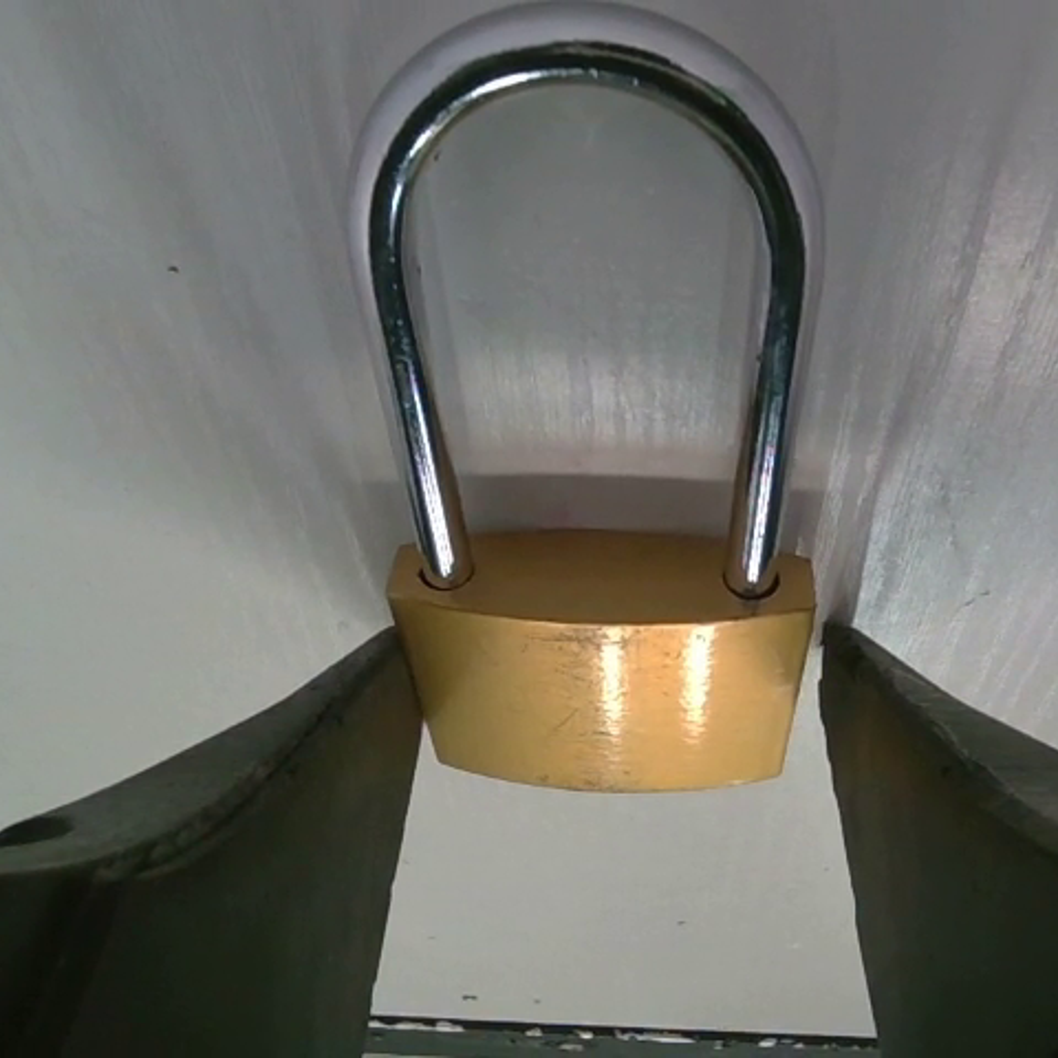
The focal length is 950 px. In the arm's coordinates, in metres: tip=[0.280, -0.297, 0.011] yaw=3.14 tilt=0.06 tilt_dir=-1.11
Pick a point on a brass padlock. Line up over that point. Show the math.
Brass padlock: pixel (600, 664)
Spot straight below the gripper: (620, 645)
Error right in the picture ≈ -0.002 m
Error up in the picture ≈ 0.019 m (as if seen from straight overhead; perspective puts the point's pixel below the landing spot)
Picture right, in the arm's axes = (cos(yaw), sin(yaw)) = (cos(3.14), sin(3.14)) = (-1.000, 0.002)
Picture up, in the arm's axes = (-sin(yaw), cos(yaw)) = (-0.002, -1.000)
Move = error right × picture right + error up × picture up = -0.002 × (-1.000, 0.002) + 0.019 × (-0.002, -1.000) = (0.002, -0.019) m
Target = tip + move = (0.280, -0.297) + (0.002, -0.019) = (0.282, -0.316) m
Length of the move = √(0.002² + (-0.019)²) = 0.019 m
Lined up before moving (within 0.02 m)? 0.019 < 0.02, so yes
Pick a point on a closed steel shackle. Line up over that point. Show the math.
Closed steel shackle: pixel (585, 62)
Spot straight below the gripper: (620, 645)
Error right in the picture ≈ -0.002 m
Error up in the picture ≈ 0.090 m
Picture right, in the arm's axes = (cos(yaw), sin(yaw)) = (cos(3.14), sin(3.14)) = (-1.000, 0.002)
Picture up, in the arm's axes = (-sin(yaw), cos(yaw)) = (-0.002, -1.000)
Move = error right × picture right + error up × picture up = -0.002 × (-1.000, 0.002) + 0.090 × (-0.002, -1.000) = (0.002, -0.090) m
Target = tip + move = (0.280, -0.297) + (0.002, -0.090) = (0.282, -0.387) m
Length of the move = √(0.002² + (-0.090)²) = 0.090 m
Lined up before moving (within 0.02 m)? 0.090 ≥ 0.02, so no
